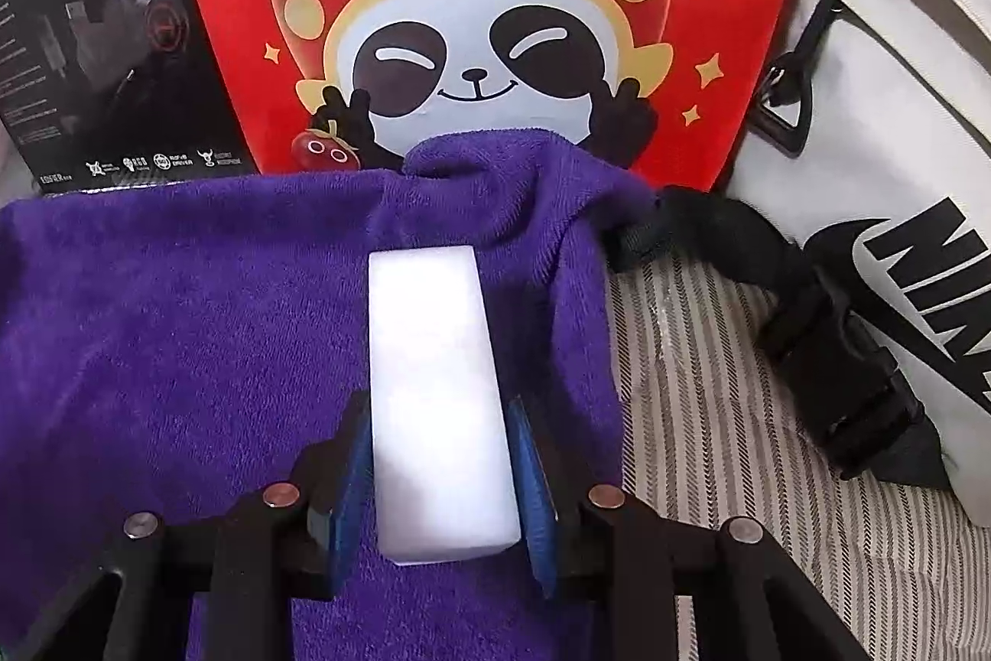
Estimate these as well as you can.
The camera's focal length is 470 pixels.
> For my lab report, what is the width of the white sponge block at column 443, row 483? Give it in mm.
30 mm
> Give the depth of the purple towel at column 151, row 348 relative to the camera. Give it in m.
0.175 m
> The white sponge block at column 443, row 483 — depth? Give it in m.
0.098 m
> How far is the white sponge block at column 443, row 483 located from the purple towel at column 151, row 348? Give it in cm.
15.0 cm
